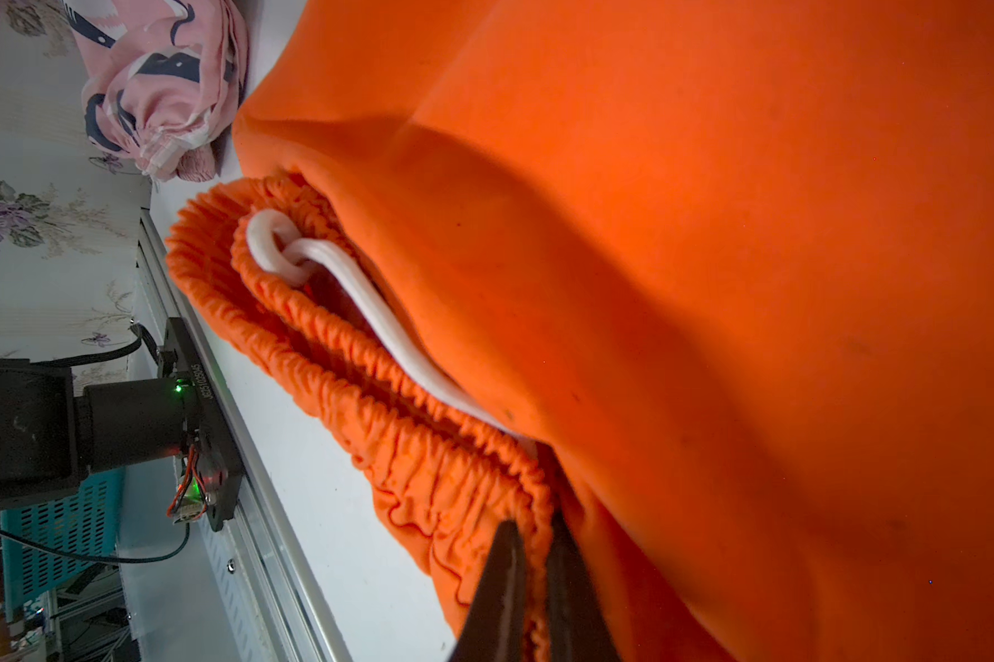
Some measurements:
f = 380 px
The left/right displacement of the white drawstring @ x=267, y=224 relative to the tool tip is 7.0 cm to the left.
Looking down the gripper's axis, the fingertips are behind the white drawstring @ x=267, y=224 by 3.9 cm.
Viewed through the wrist-mounted camera, the white drawstring @ x=267, y=224 is displaced vertically from the gripper's boresight by 6.6 cm up.
